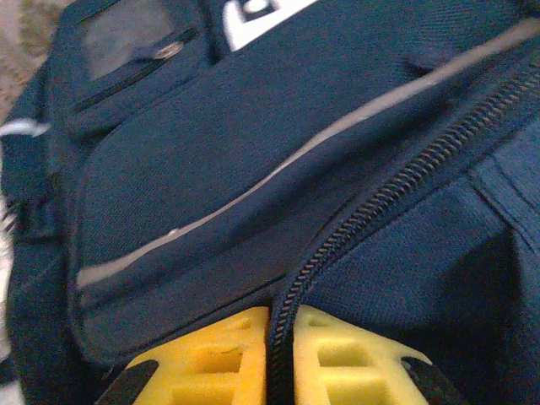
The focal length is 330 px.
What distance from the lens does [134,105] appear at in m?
0.221

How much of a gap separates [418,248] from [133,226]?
5.32 inches

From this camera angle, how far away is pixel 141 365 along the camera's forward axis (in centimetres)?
6.3

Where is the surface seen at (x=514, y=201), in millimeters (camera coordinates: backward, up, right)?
(-77, 0, 57)

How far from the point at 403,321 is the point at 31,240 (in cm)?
23.9

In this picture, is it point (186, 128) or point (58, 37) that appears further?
point (58, 37)

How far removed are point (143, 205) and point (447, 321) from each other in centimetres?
14.4

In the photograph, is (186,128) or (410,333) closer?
(410,333)

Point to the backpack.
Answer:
[278, 160]

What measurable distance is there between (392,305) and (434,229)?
2.3 cm

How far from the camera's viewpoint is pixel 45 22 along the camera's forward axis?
1.147ft

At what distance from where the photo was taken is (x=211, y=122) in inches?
6.95

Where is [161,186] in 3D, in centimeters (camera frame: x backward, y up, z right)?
(-17.2, 0.9, -5.8)

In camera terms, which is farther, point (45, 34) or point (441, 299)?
point (45, 34)

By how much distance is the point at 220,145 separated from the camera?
169 mm

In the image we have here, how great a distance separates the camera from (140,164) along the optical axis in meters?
0.181

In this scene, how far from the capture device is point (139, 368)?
0.062m

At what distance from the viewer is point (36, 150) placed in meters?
0.250
